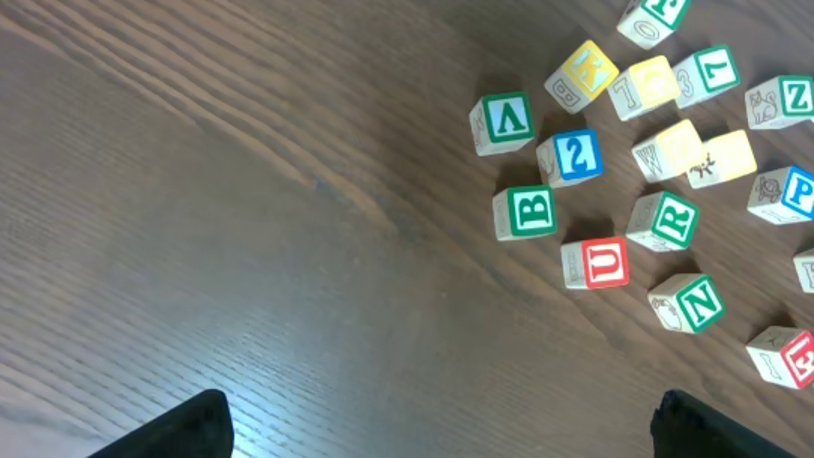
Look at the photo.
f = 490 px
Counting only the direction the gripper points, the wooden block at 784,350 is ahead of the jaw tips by 19.1 cm.
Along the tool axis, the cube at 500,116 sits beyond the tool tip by 23.3 cm.
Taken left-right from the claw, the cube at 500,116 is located 3.8 cm to the right.
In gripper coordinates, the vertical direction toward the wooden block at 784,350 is down.
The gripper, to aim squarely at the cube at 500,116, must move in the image up.
